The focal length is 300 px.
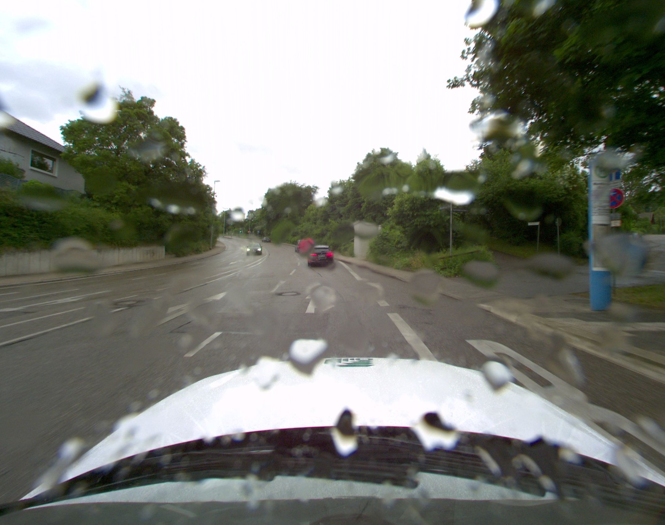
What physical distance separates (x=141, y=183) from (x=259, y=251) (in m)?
15.3

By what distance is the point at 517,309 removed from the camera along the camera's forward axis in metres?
6.52

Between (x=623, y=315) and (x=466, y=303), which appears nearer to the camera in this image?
(x=623, y=315)

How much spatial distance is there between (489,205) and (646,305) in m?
18.7

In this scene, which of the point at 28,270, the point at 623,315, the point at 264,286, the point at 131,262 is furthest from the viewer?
the point at 131,262

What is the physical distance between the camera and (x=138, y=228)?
24.7m

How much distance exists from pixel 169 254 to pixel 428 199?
82.4 feet

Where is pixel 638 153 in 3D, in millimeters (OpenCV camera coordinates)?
(8108, -2849, 7364)

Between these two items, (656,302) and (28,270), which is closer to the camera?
(656,302)

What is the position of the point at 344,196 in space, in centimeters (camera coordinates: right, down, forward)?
(233, -1214, 5451)

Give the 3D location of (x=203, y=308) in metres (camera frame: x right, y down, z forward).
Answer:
(-3.21, 1.12, 7.65)

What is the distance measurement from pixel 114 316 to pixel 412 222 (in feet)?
51.4

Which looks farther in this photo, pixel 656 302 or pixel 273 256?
pixel 273 256

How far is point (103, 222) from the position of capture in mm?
20824

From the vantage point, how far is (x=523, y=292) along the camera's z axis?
9.41m

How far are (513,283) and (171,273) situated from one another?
57.0 ft

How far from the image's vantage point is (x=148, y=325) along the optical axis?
6.16 metres

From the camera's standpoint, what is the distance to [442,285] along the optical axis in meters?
11.1

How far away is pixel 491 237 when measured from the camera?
91.7 feet

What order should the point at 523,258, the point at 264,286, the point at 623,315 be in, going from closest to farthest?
the point at 623,315 → the point at 264,286 → the point at 523,258

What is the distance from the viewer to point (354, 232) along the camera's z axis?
3237 centimetres

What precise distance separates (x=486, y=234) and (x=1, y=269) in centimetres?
3481

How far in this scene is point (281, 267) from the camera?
68.0ft
